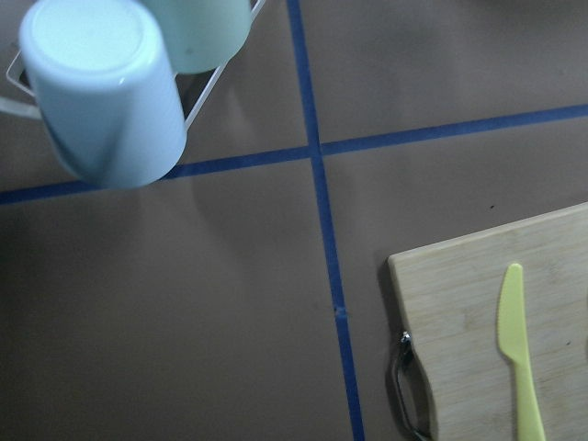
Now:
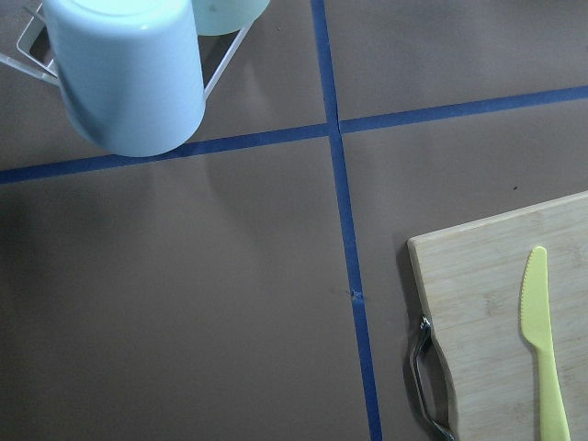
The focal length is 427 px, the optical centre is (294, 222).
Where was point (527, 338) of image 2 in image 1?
[504, 352]
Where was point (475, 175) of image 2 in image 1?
[453, 195]
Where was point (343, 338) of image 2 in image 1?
[326, 352]
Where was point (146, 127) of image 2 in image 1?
[128, 164]
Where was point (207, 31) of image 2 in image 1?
[185, 70]
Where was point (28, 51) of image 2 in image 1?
[17, 79]
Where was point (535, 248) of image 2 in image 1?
[511, 265]
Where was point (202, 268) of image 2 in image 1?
[190, 286]
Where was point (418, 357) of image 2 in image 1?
[399, 370]
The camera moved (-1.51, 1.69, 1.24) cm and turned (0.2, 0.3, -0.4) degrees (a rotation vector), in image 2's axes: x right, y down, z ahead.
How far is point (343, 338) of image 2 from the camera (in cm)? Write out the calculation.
Same point in image 1: (326, 352)
Lens distortion: small
Corrected for the turn = (326, 352) rotated by (-0.2, -0.3, 0.4) degrees = (323, 354)
Disparity in x = 323 − 343 = -20 px
Pixels from centre = 323 − 294 = 29 px
Depth = (focal length × move right − pixels from centre × move ahead) / disparity = (427 × (-1.51) − 29 × 1.24) / (-20) = (-644.77 − 35.96) / (-20) = -680.73 / (-20) = 34.0 cm
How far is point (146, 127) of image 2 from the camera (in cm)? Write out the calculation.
Same point in image 1: (128, 164)
Lens distortion: small
Corrected for the turn = (128, 164) rotated by (-0.2, -0.3, 0.4) degrees = (126, 164)
Disparity in y = 164 − 127 = 37 px
Pixels from centre = 164 − 222 = -58 px
Depth = (focal length × move down − pixels from centre × move ahead) / disparity = (427 × 1.69 − (-58) × 1.24) / 37 = (721.63 − (-71.92)) / 37 = 793.55 / 37 = 21.4 cm
